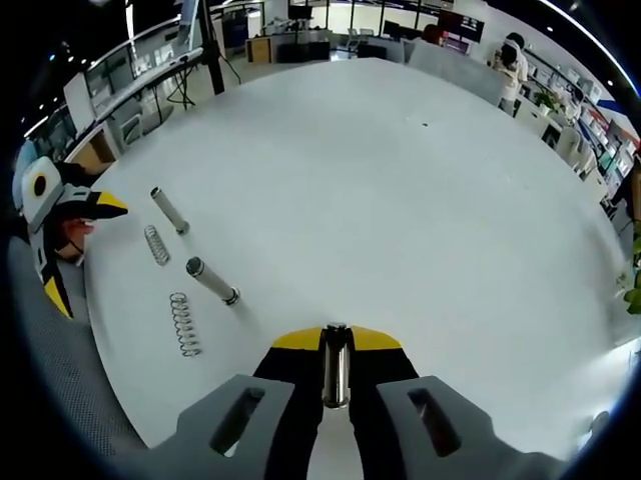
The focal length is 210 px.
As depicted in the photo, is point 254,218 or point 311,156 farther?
point 311,156

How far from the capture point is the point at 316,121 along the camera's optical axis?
0.996 ft

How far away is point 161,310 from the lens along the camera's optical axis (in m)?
0.139

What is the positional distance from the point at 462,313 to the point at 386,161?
7.65 inches

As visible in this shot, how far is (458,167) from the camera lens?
0.255 meters

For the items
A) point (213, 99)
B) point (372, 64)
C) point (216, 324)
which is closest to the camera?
point (216, 324)

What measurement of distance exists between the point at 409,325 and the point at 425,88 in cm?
66.5

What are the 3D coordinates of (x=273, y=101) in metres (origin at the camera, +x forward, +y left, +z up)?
(0.360, 0.112, 0.276)

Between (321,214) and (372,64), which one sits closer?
(321,214)

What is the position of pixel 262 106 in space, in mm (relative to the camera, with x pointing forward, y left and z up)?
(346, 129, 256)

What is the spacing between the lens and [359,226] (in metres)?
0.192

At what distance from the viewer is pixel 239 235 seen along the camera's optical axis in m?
0.184

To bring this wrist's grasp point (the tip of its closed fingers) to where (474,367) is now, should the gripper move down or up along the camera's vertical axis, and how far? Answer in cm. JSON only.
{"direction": "down", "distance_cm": 4.6}

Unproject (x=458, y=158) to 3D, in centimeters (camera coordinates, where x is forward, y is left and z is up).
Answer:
(27.0, -20.1, 12.2)

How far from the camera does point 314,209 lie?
20.2cm

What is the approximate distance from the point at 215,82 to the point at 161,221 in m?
0.564

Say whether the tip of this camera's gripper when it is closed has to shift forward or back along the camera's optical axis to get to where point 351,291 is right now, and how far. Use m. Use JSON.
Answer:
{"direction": "forward", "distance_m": 0.033}

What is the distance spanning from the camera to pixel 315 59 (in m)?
3.213

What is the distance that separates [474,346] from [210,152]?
39.1cm

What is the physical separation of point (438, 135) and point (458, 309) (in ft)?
0.974

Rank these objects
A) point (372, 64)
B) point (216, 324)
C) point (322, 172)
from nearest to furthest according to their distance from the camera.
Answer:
point (216, 324) → point (322, 172) → point (372, 64)

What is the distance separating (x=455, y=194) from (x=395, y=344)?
212 mm

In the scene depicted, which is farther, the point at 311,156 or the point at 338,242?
the point at 311,156

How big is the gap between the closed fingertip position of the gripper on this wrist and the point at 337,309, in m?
0.026

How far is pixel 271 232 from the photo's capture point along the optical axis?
0.612 feet

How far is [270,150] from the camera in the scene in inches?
10.13

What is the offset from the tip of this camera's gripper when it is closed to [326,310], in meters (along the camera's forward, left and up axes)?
(0.025, 0.006, 0.007)
